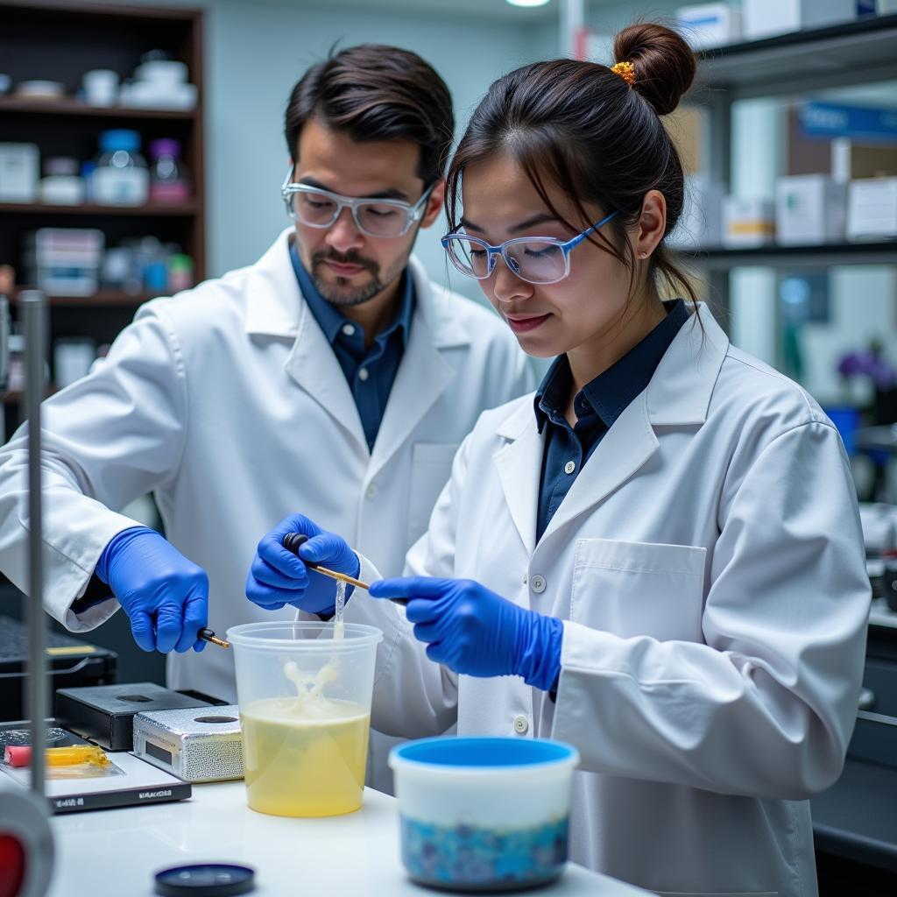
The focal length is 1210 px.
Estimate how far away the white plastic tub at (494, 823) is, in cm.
96.8
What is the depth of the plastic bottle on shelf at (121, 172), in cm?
516.0
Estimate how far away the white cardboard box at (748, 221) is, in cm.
329.3
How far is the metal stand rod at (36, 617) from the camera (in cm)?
83.6
